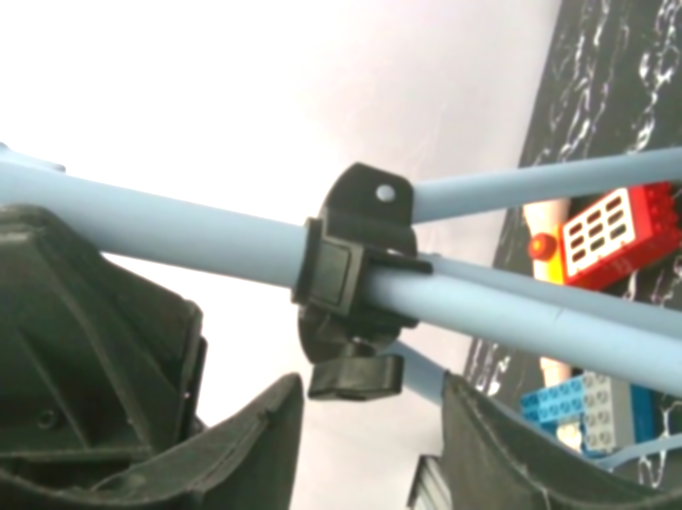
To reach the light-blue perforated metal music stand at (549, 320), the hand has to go right.
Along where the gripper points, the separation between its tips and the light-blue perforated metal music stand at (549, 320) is 0.7 centimeters.
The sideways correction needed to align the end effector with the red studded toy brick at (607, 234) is 19.6 centimeters right.
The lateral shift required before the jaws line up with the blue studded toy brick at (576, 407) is 16.6 centimeters right.
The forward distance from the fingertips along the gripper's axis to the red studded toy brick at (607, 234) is 25.7 centimeters.
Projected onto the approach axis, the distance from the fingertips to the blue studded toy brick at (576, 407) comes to 14.3 centimeters.
